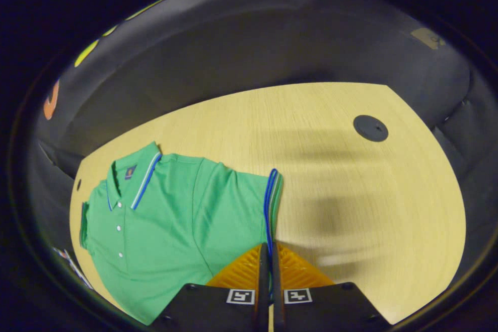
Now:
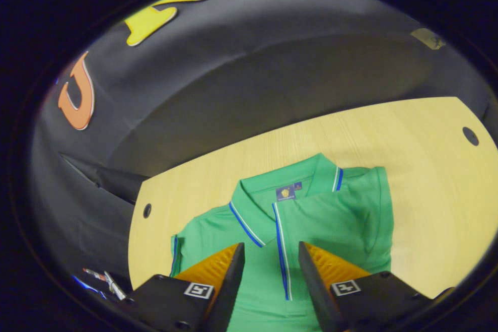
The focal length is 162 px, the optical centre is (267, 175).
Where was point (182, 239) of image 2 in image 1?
[87, 205]
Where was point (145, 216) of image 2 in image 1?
[77, 189]
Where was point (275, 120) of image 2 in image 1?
[146, 112]
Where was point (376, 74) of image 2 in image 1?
[227, 59]
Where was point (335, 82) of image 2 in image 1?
[182, 76]
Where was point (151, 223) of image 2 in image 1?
[79, 195]
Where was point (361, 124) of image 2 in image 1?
[203, 112]
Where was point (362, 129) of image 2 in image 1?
[199, 117]
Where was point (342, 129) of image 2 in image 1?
[184, 118]
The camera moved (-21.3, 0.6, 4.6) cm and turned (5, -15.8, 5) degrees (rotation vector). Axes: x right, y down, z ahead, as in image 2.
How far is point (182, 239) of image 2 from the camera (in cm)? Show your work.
Same point in image 1: (87, 205)
Lens distortion: too large to triangulate
Depth by eye ≈ 26.1 cm
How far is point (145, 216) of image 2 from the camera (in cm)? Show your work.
Same point in image 1: (77, 189)
Lens distortion: too large to triangulate
Depth by eye ≈ 35.7 cm
